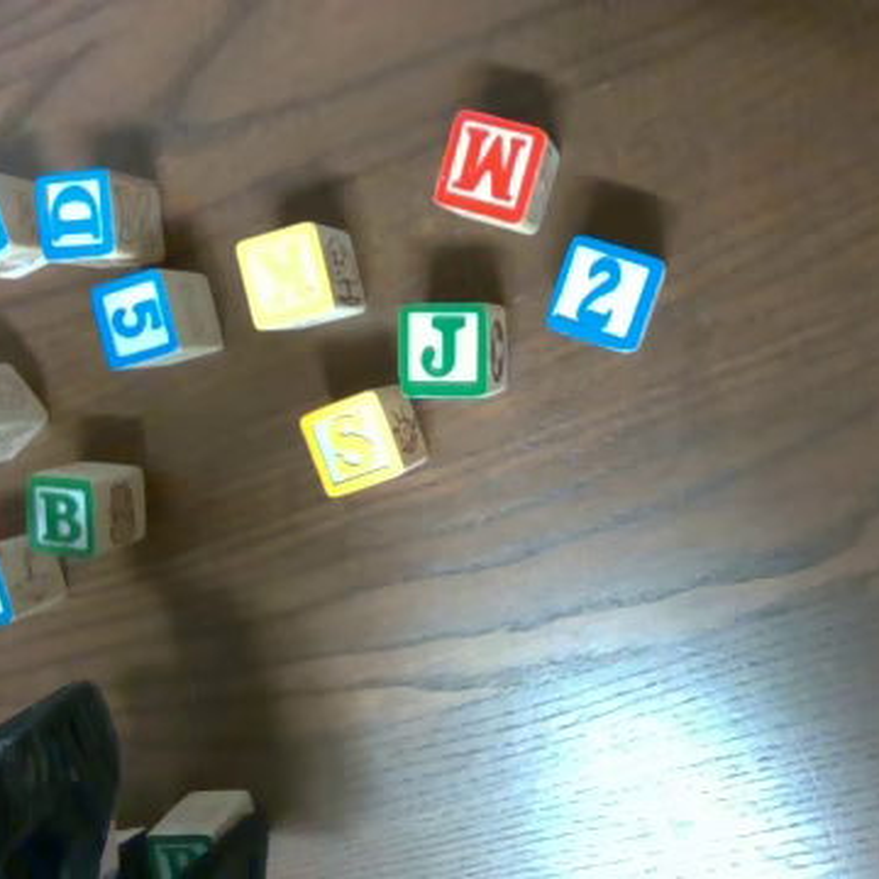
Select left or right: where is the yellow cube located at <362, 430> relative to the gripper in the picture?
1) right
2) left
2) left
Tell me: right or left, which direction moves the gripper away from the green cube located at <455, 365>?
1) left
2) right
2) right
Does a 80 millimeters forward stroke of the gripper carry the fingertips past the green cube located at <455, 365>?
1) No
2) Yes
1) No
